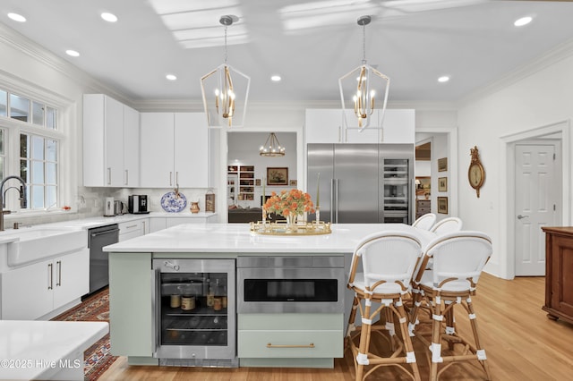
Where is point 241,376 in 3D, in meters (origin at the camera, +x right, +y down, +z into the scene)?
(-0.30, 1.23, 2.13)

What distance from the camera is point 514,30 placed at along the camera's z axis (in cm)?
314

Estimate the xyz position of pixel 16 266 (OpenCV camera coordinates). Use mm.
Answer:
(-2138, 599, 2559)

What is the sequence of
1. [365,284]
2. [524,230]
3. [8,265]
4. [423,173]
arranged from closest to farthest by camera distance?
[365,284] < [8,265] < [524,230] < [423,173]

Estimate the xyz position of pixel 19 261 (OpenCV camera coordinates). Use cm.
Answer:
(-211, 56, 255)

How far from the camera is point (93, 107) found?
428 centimetres

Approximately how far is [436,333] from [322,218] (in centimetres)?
310

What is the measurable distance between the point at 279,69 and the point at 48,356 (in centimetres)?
396

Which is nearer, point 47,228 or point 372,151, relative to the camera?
point 47,228

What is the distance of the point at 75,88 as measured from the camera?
13.6ft

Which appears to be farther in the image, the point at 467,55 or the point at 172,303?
the point at 467,55

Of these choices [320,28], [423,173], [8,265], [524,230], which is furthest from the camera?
[423,173]

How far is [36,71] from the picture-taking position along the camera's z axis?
3525 mm

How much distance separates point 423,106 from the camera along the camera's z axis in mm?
5629

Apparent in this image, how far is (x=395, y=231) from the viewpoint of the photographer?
193cm

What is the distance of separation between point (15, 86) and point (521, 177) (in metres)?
6.26

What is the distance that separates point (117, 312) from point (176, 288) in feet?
1.34

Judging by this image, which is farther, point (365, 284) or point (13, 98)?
point (13, 98)

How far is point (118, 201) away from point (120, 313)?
3202 millimetres

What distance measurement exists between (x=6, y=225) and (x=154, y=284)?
86.4 inches

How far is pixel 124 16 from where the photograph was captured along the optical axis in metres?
2.90

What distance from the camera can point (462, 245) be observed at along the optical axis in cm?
198

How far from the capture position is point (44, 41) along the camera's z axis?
339 cm
